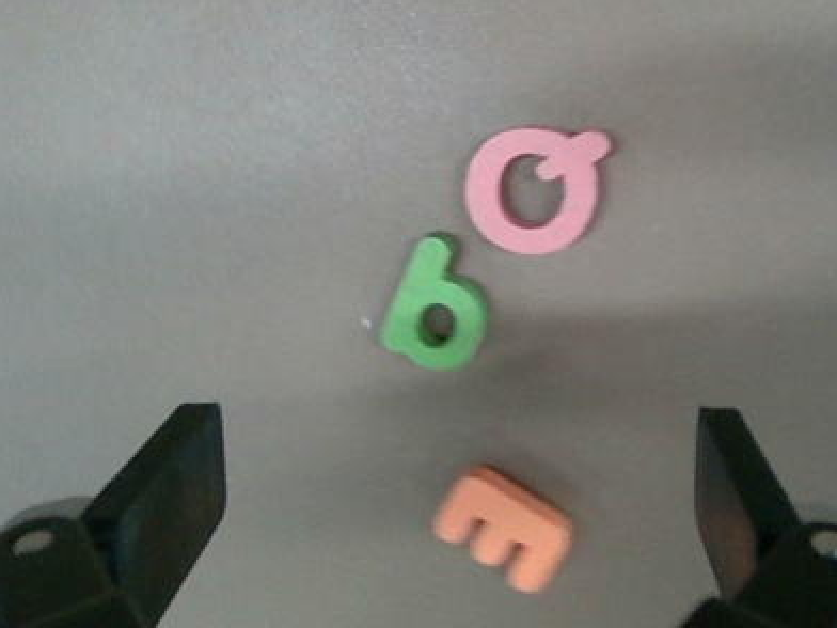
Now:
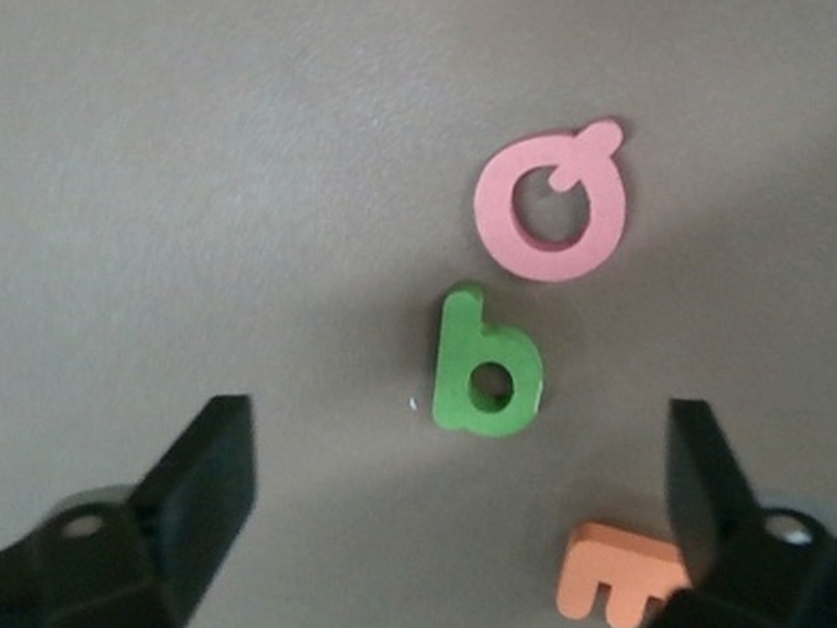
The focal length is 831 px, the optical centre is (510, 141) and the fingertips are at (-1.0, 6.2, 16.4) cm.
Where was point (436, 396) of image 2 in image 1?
[388, 320]
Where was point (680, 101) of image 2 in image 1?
[665, 135]
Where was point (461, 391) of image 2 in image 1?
[411, 322]
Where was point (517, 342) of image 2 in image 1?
[470, 295]
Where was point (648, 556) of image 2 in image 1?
[523, 507]
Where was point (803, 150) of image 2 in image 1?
[757, 206]
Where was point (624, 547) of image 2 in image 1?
[506, 494]
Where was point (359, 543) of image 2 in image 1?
[285, 428]
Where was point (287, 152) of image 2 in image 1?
[326, 79]
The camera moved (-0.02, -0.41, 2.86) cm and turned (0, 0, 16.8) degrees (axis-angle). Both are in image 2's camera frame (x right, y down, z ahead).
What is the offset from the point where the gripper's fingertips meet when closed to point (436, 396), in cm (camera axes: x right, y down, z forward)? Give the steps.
In image 1: (388, 320)
Lens distortion: small
With the camera's turn undone = (388, 320) rotated by (0, 0, -16.8) degrees = (445, 348)
Disparity in y = 348 - 396 = -48 px
Pixels from centre = 348 - 141 = 207 px
Depth = (focal length · move down - pixels from centre · move ahead) / disparity = (831 · (-0.41) - 207 · 2.86) / (-48) = (-340.71 - 592.02) / (-48) = -932.73 / (-48) = 19.4 cm
Right of the camera = (x - centre x) · depth / focal length = (436 - 510) · 19.4 / 831 = -1.7 cm
Down from the camera = (y - centre y) · depth / focal length = (396 - 141) · 19.4 / 831 = 6.0 cm
Offset = (right, down, depth) - fingertips = (-1.7, 6.0, 19.4) - (-1.0, 6.2, 16.4) = (-0.7, -0.2, 3.0) cm
Is that point where the fingertips would close? no
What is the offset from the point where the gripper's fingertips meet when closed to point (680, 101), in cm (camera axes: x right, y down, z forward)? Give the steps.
In image 1: (665, 135)
Lens distortion: small
With the camera's turn undone = (665, 135) rotated by (0, 0, -16.8) degrees = (657, 90)
Disparity in x = 657 - 680 = -23 px
Pixels from centre = 657 - 510 = 147 px
Depth = (focal length · move right - pixels from centre · move ahead) / disparity = (831 · (-0.02) - 147 · 2.86) / (-23) = (-16.62 - 420.42) / (-23) = -437.04 / (-23) = 19.0 cm
Right of the camera = (x - centre x) · depth / focal length = (680 - 510) · 19.0 / 831 = 3.9 cm
Down from the camera = (y - centre y) · depth / focal length = (101 - 141) · 19.0 / 831 = -0.9 cm
Offset = (right, down, depth) - fingertips = (3.9, -0.9, 19.0) - (-1.0, 6.2, 16.4) = (4.9, -7.1, 2.6) cm
Is that point where the fingertips would close? no
